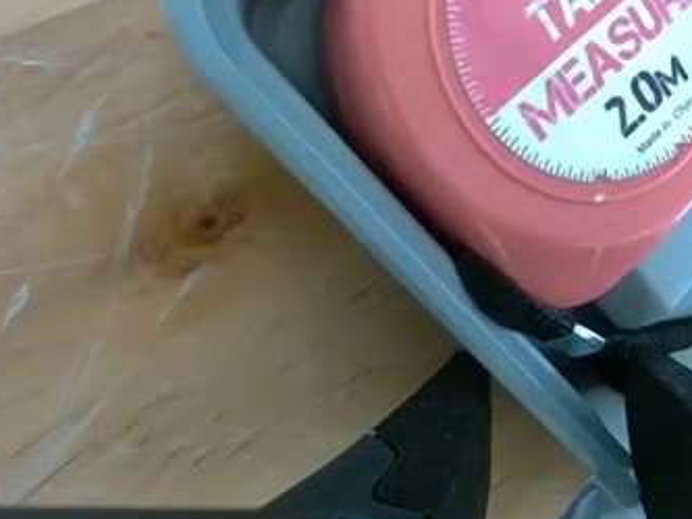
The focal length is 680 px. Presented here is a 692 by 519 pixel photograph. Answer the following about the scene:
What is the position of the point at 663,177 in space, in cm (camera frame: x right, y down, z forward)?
(3.7, -1.0, 7.3)

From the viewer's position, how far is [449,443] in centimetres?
6.9

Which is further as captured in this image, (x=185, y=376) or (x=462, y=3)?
(x=185, y=376)

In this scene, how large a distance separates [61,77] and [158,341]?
3.6 centimetres

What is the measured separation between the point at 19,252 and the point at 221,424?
0.115 feet

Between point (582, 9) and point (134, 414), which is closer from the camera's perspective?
point (582, 9)

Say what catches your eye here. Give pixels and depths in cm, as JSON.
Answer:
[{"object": "pink tape measure", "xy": [535, 75], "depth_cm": 7.1}]

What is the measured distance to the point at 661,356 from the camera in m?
0.090

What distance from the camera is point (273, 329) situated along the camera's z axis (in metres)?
0.103

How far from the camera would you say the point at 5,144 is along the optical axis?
92 millimetres

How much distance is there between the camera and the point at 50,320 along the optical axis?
0.314 ft

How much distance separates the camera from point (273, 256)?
10.2 cm

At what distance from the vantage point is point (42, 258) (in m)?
0.095

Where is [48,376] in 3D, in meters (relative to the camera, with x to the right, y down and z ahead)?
(-0.038, 0.015, 0.097)

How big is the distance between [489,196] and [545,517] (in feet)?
0.253

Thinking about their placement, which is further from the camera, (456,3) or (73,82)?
(73,82)

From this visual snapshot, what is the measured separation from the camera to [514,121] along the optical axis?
0.071m

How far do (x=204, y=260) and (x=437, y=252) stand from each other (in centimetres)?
3.8
